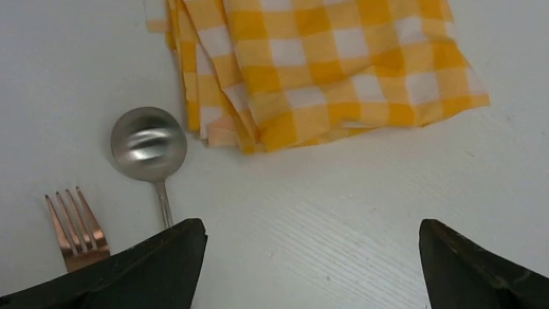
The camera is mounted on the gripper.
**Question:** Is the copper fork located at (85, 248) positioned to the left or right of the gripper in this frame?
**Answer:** Left

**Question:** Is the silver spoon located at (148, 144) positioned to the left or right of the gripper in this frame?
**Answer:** Left

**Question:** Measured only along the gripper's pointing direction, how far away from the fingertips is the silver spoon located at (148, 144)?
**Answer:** Approx. 10.7 centimetres

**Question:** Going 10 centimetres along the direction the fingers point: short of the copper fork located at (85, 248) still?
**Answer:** No

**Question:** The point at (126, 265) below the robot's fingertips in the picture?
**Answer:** Yes

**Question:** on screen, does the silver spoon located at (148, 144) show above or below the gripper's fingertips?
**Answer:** Above

